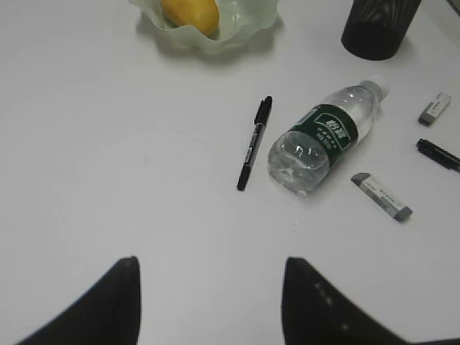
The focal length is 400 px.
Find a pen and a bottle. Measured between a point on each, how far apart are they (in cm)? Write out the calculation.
Pen: pixel (261, 117), depth ~ 45.9 cm
Bottle: pixel (303, 157), depth ~ 38.0 cm
Gap across the image ~ 5.7 cm
Depth gap = 45.9 - 38.0 = 7.9 cm
Distance = sqrt(gap across the image**2 + depth gap**2) = sqrt(5.7**2 + 7.9**2) = 9.7 cm
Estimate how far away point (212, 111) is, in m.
0.477
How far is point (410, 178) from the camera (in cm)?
42.3
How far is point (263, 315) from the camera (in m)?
0.336
